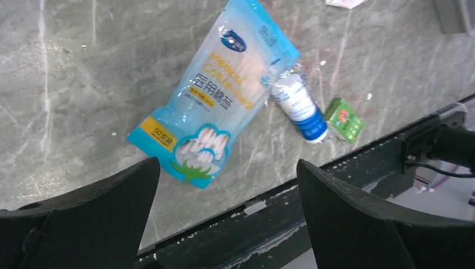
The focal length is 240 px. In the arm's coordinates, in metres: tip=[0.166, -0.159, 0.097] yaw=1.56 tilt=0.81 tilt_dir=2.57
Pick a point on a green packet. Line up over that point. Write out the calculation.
Green packet: at (341, 117)
Spot straight below the gripper: (190, 139)
Error right in the picture ~ 0.189 m
Error up in the picture ~ 0.007 m
Picture right, in the arm's axes = (cos(yaw), sin(yaw)) = (cos(1.56), sin(1.56)) = (0.011, 1.000)
Picture up, in the arm's axes = (-sin(yaw), cos(yaw)) = (-1.000, 0.011)
Move = error right * picture right + error up * picture up = 0.189 * (0.011, 1.000) + 0.007 * (-1.000, 0.011) = (-0.005, 0.189) m
Target = tip + move = (0.166, -0.159) + (-0.005, 0.189) = (0.161, 0.030) m
Length of the move = sqrt((-0.005)**2 + 0.189**2) = 0.189 m
Lined up to begin with (within 0.02 m)? 0.189 >= 0.02, so no
